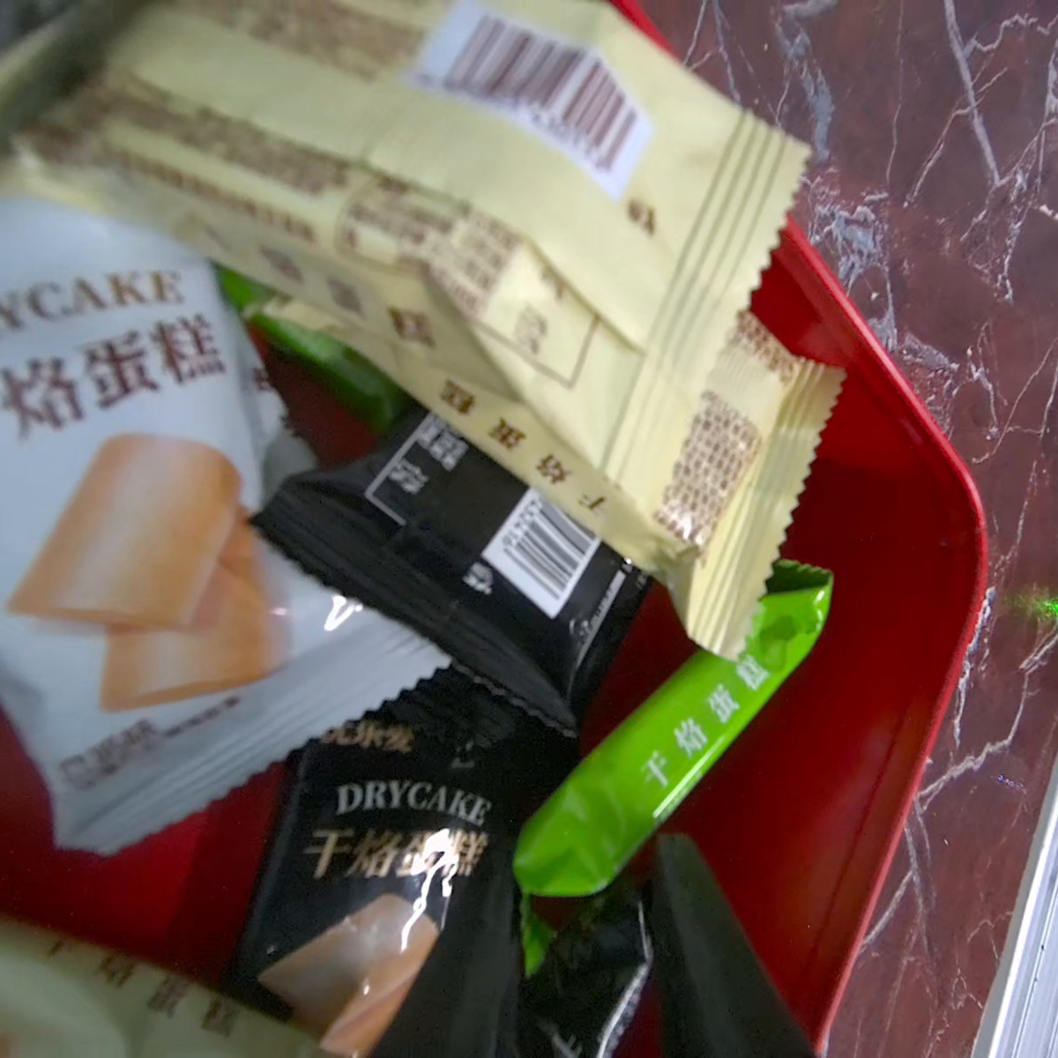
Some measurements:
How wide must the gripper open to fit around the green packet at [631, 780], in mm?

Approx. 16 millimeters.

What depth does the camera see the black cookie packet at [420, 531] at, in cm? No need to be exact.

Approx. 8 centimeters.

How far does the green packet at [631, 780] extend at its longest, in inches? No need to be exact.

Approx. 3 inches.

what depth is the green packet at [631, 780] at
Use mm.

Approx. 94 millimeters.

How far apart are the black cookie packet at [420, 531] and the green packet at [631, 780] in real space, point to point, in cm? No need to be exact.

Approx. 5 centimeters.

